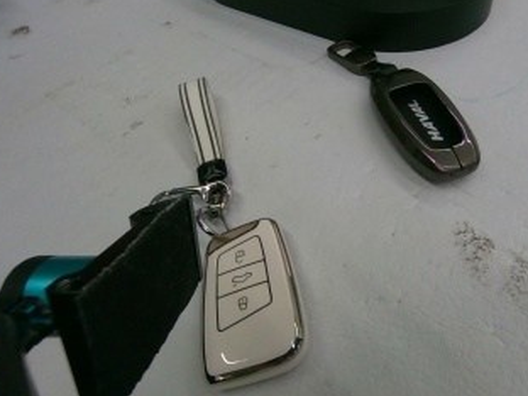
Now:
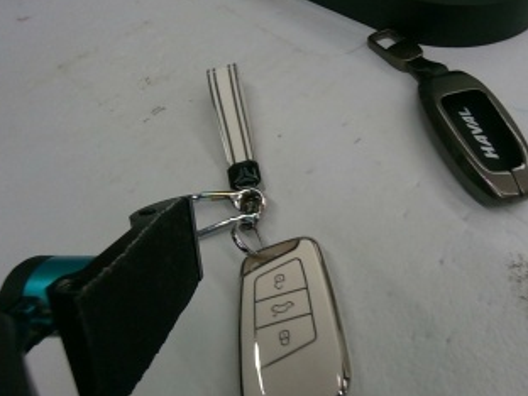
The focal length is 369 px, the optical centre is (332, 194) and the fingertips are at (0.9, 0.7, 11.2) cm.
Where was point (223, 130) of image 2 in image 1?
[192, 134]
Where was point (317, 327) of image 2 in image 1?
[272, 292]
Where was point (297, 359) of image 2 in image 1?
[253, 321]
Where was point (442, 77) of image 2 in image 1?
[392, 75]
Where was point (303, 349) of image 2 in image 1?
[259, 312]
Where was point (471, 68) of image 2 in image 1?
[419, 66]
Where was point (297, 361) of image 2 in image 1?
[253, 322]
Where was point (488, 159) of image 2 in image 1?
[433, 141]
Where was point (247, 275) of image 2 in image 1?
[211, 253]
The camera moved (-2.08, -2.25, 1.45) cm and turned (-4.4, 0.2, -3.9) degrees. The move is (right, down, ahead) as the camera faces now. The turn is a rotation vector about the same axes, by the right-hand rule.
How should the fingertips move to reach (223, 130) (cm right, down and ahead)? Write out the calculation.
Same point in image 1: (192, 134)
Lens distortion: small
Without the rotation = (192, 134) rotated by (4.4, -0.2, 3.9) degrees = (194, 95)
Parallax in y = 95 - 130 = -35 px
Pixels from centre = 95 - 194 = -99 px
Depth = (focal length · move down - pixels from centre · move ahead) / parallax = (369 · (-2.25) - (-99) · 1.45) / (-35) = (-830.25 - (-143.55)) / (-35) = -686.7 / (-35) = 19.6 cm
Right of the camera = (x - centre x) · depth / focal length = (223 - 332) · 19.6 / 369 = -5.8 cm
Down from the camera = (y - centre y) · depth / focal length = (130 - 194) · 19.6 / 369 = -3.4 cm
From the fingertips = (right, down, depth) - fingertips = (-5.8, -3.4, 19.6) - (0.9, 0.7, 11.2) = (-6.7, -4.1, 8.4) cm
If I closed now, would that point be between the fingertips? no
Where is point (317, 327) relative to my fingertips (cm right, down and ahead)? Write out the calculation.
Same point in image 1: (272, 292)
Lens distortion: small
Without the rotation = (272, 292) rotated by (4.4, -0.2, 3.9) degrees = (266, 258)
Parallax in y = 258 - 327 = -69 px
Pixels from centre = 258 - 194 = 64 px
Depth = (focal length · move down - pixels from centre · move ahead) / parallax = (369 · (-2.25) - 64 · 1.45) / (-69) = (-830.25 - 92.8) / (-69) = -923.05 / (-69) = 13.4 cm
Right of the camera = (x - centre x) · depth / focal length = (317 - 332) · 13.4 / 369 = -0.5 cm
Down from the camera = (y - centre y) · depth / focal length = (327 - 194) · 13.4 / 369 = 4.8 cm
From the fingertips = (right, down, depth) - fingertips = (-0.5, 4.8, 13.4) - (0.9, 0.7, 11.2) = (-1.4, 4.1, 2.2) cm
If I closed now, would that point be between the fingertips? no
